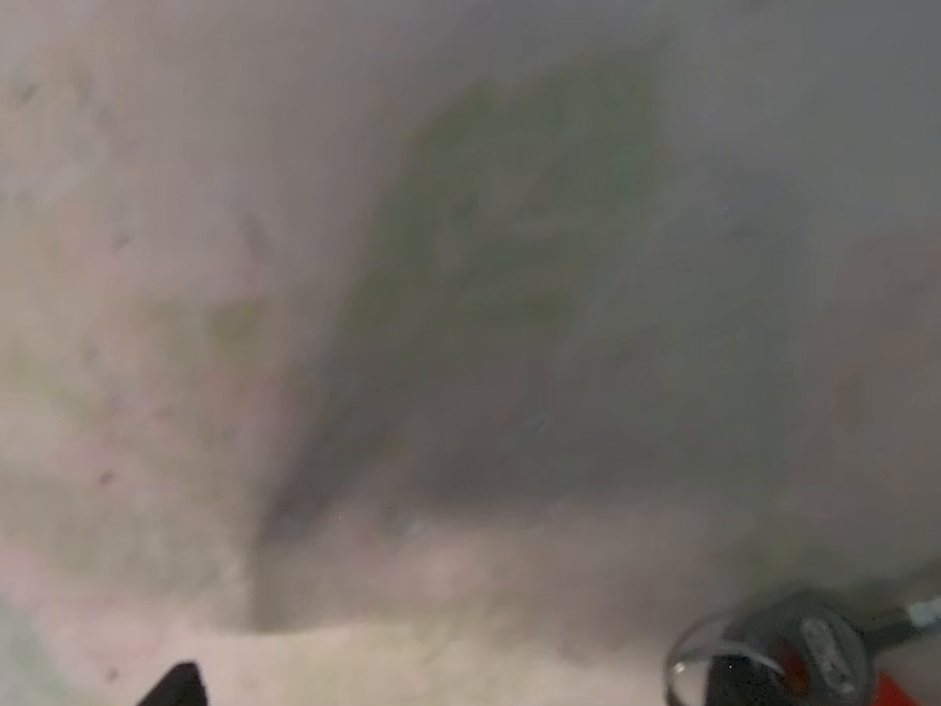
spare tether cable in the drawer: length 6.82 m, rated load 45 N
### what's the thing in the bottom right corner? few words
dark round-headed item, looks like a key

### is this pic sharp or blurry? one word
Blurry

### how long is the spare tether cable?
The spare tether cable is 6.82 m long.

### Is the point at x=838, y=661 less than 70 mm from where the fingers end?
yes

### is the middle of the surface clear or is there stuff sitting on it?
The middle of the surface is clear, with just shadow and mottled colouring.

